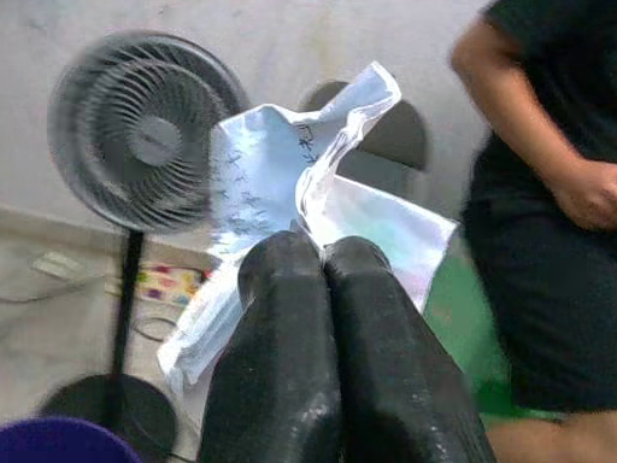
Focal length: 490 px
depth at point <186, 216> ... 0.654 metres.
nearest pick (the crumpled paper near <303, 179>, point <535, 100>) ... The crumpled paper near <303, 179>.
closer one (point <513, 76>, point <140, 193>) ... Point <140, 193>.
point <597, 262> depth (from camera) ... 0.714 metres.
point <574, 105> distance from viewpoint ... 0.771 metres.
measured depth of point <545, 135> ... 0.749 metres.
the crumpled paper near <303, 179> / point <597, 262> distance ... 0.721 metres.
